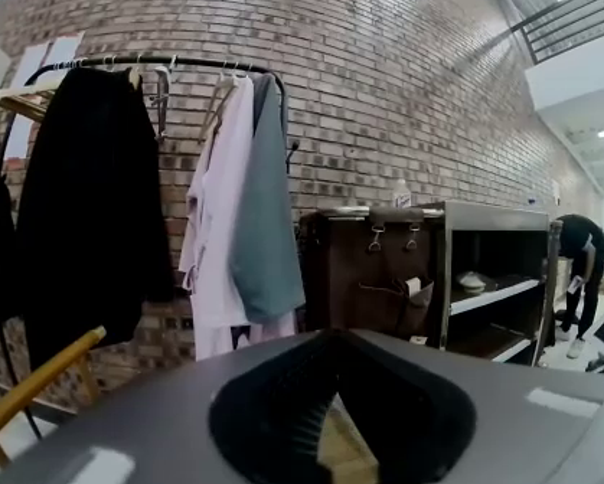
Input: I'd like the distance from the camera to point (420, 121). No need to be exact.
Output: Depth: 39 inches.
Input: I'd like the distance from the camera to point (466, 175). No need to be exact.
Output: Depth: 44 inches.
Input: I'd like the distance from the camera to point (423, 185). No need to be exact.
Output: Depth: 40 inches.
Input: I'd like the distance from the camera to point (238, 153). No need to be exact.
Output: Depth: 15 inches.
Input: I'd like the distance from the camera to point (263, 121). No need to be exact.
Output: Depth: 15 inches.
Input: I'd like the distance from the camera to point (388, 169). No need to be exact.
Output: Depth: 38 inches.
